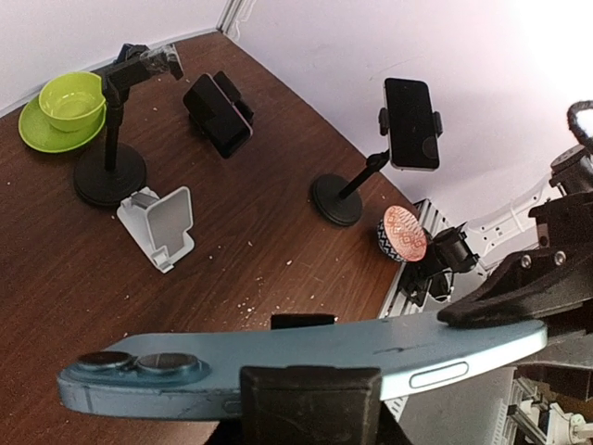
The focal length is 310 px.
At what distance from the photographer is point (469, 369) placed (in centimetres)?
6.7

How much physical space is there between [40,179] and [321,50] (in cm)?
64.9

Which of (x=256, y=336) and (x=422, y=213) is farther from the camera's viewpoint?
(x=422, y=213)

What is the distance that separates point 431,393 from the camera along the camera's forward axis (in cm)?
50.6

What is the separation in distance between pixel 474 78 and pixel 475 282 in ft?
1.667

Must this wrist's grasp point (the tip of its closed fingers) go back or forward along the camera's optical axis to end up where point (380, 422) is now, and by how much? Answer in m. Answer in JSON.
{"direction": "back", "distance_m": 0.028}

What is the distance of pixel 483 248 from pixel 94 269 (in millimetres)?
604

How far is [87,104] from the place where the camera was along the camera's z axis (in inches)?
15.52

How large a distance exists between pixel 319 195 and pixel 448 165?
0.368 m

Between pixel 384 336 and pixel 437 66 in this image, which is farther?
pixel 437 66

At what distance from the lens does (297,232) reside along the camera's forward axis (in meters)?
0.522

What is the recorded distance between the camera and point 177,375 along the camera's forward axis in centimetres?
6.6

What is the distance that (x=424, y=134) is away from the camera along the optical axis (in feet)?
1.295

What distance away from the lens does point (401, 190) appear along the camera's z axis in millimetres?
805

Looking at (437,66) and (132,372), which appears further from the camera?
(437,66)

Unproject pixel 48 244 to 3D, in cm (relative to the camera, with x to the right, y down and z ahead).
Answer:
(-33.1, 1.6, 30.9)

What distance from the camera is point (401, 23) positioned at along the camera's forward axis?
1.791 ft

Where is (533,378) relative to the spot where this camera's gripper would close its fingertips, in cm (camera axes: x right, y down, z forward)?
(12.4, 2.7, 3.3)

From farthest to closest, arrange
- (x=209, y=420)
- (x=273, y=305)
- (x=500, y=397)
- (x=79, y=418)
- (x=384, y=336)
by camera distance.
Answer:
(x=500, y=397)
(x=273, y=305)
(x=79, y=418)
(x=384, y=336)
(x=209, y=420)

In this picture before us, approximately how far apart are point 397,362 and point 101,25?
2.157 feet

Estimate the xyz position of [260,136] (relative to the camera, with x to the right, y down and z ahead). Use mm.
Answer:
(-86, -183, 579)

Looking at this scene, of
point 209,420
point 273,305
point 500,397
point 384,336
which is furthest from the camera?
point 500,397

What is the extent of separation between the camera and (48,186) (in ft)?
1.097

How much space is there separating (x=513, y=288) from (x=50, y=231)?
1.561ft

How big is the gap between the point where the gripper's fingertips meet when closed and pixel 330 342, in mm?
19

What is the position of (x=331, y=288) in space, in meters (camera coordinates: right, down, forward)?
(0.043, 0.094, 0.505)

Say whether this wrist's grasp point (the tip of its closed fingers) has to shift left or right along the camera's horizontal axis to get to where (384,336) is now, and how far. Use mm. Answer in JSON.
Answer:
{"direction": "right", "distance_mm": 25}
